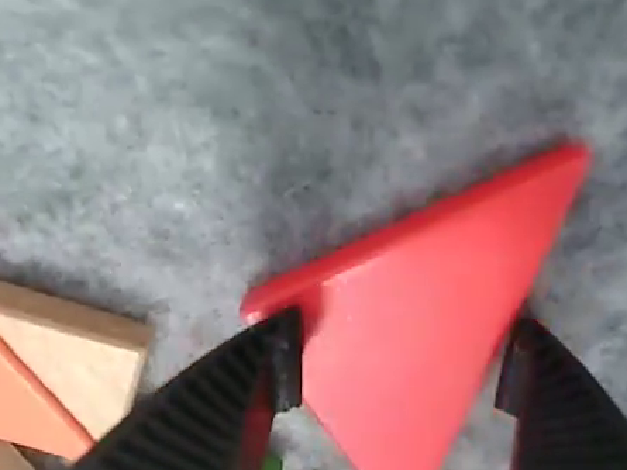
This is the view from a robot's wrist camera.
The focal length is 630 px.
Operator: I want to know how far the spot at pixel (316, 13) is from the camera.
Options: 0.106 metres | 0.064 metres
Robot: 0.106 metres
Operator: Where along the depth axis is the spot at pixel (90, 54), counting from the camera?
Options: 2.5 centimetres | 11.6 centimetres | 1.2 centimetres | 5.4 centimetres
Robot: 11.6 centimetres
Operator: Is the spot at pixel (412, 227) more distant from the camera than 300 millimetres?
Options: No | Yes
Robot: No
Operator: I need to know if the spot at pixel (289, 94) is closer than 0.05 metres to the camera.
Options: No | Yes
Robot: No
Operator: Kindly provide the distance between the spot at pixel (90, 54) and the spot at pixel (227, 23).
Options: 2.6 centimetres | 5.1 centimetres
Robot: 2.6 centimetres
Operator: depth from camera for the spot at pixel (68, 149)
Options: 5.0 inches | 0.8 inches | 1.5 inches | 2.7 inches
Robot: 5.0 inches
